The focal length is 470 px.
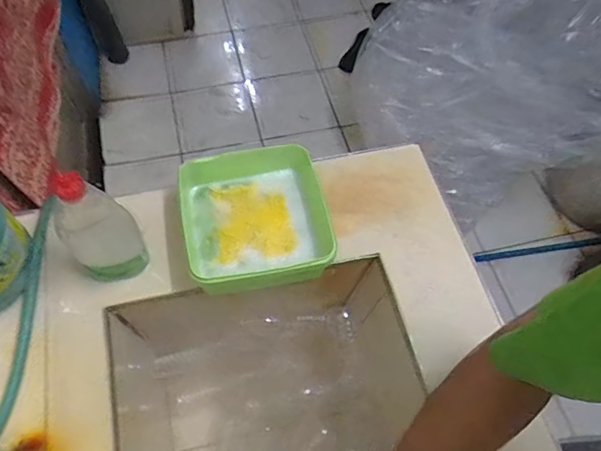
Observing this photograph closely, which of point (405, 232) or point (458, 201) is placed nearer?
point (405, 232)

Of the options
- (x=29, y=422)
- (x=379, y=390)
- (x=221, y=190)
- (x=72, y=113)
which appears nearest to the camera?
(x=29, y=422)

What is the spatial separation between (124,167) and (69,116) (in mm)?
276

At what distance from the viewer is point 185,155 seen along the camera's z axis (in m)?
1.898

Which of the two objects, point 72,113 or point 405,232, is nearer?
point 405,232

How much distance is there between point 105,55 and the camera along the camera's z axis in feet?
6.860

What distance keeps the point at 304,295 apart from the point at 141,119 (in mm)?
1474

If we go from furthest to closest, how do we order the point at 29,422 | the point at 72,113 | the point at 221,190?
the point at 72,113 > the point at 221,190 > the point at 29,422

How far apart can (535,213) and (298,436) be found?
114.6cm

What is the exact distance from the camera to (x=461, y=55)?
1641 mm

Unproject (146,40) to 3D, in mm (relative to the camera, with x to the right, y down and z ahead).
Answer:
(-714, -854, 2127)

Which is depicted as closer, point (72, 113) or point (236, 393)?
point (236, 393)

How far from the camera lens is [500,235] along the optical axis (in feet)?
5.515

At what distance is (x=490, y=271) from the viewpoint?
174.5 centimetres

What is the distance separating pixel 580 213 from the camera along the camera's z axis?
5.537ft

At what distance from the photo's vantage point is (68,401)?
598 millimetres

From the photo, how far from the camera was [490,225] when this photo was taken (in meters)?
1.635

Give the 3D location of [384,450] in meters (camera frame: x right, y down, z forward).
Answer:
(0.143, 0.390, 0.843)

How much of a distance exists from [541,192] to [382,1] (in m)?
1.519

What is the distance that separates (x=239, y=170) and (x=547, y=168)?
1.085 metres

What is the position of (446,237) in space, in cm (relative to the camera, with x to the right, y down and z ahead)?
(21.5, 1.8, 72.8)

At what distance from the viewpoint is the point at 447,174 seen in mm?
1484

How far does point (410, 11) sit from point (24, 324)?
1580 mm
